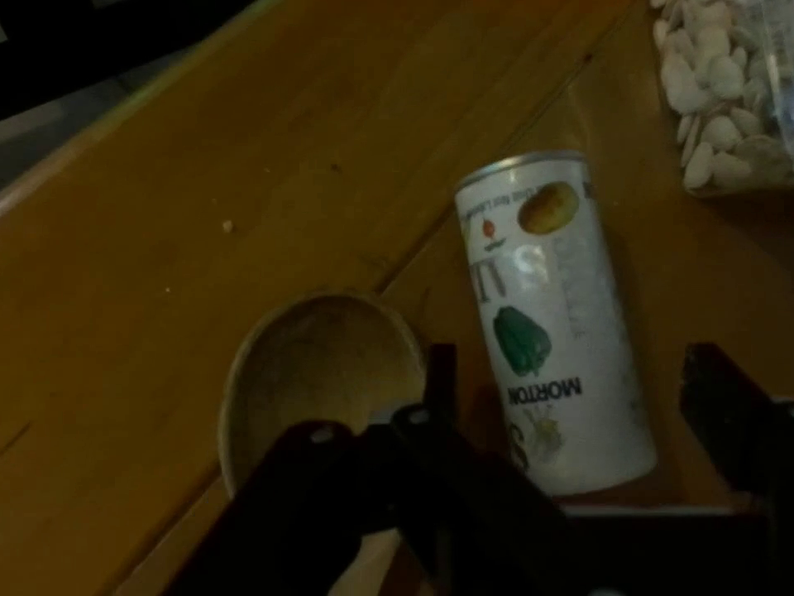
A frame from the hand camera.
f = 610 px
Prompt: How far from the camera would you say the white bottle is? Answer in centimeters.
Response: 15.6 centimeters

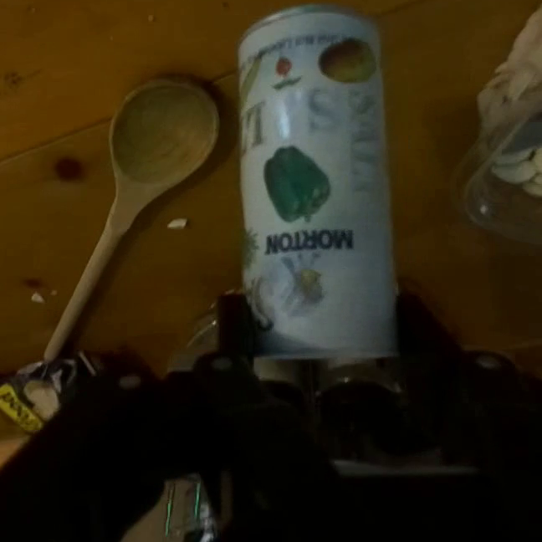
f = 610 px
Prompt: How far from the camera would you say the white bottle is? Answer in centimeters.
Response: 15.0 centimeters

